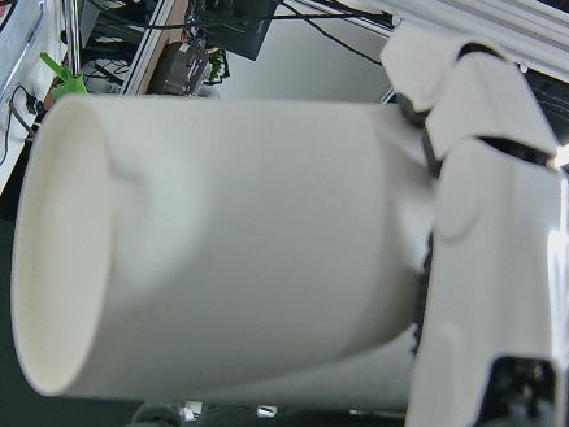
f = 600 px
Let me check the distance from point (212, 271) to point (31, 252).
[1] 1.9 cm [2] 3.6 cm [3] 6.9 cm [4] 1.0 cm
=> [3]
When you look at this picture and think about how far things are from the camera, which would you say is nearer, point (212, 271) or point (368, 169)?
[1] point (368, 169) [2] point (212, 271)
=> [1]
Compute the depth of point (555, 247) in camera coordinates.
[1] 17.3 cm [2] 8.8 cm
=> [2]
